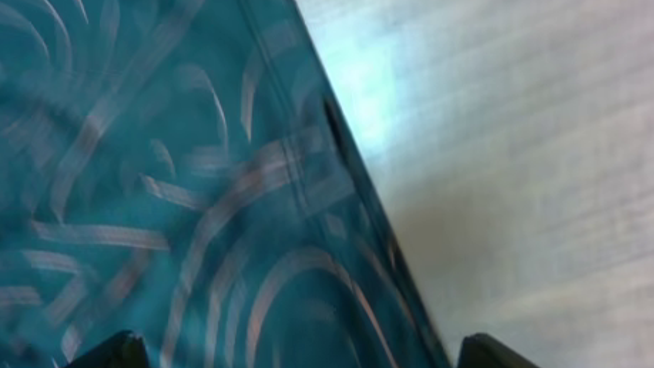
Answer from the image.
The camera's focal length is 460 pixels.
Q: distance from camera to pixel [540, 141]?
A: 16.8 centimeters
Q: distance from camera to pixel [16, 121]?
A: 18.8 centimeters
Q: distance from camera to pixel [445, 224]?
A: 17.2 centimeters
